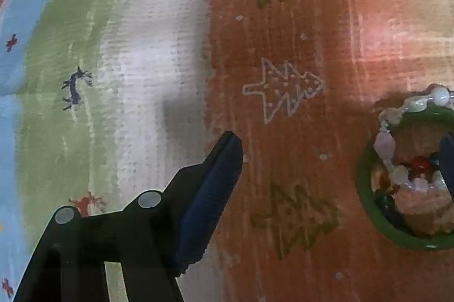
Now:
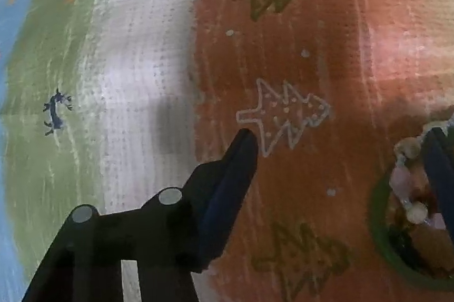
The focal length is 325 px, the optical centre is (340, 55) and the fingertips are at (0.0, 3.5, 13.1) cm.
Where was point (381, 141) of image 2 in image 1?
[368, 113]
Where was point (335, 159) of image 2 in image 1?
[328, 128]
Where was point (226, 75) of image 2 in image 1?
[235, 54]
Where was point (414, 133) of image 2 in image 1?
[396, 105]
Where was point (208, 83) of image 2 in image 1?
[219, 61]
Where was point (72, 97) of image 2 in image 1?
[93, 74]
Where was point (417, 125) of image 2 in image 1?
[399, 99]
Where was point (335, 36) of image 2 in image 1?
[330, 23]
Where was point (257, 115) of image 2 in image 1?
[261, 88]
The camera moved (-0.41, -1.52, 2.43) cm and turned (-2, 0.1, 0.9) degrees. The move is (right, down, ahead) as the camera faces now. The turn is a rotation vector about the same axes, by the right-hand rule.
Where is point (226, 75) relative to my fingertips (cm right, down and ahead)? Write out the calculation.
In image 1: (235, 54)
Lens distortion: small
With the camera's turn undone = (235, 54) rotated by (2, -0.1, -0.9) degrees = (234, 44)
Shift in y = 44 − 75 = -31 px
Pixels from centre = 44 − 55 = -11 px
Depth = (focal length × move down − pixels from centre × move ahead) / shift = (325 × (-1.52) − (-11) × 2.43) / (-31) = (-494 − (-26.73)) / (-31) = -467.27 / (-31) = 15.1 cm
Right of the camera ≈ -5.6 cm
Down from the camera ≈ 1.0 cm
Offset = (right, down, depth) − fingertips = (-5.6, 1.0, 15.1) − (0.0, 3.5, 13.1) = (-5.6, -2.5, 2.0) cm
Is that point where the fingertips would close? no
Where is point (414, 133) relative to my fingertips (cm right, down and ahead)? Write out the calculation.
In image 1: (396, 105)
Lens distortion: too large to triangulate
Estimated depth ≈ 14.3 cm
Right of the camera ≈ 3.4 cm
Down from the camera ≈ 3.6 cm
Offset = (right, down, depth) − fingertips = (3.4, 3.6, 14.3) − (0.0, 3.5, 13.1) = (3.4, 0.1, 1.2) cm
Is that point where the fingertips would close? maybe
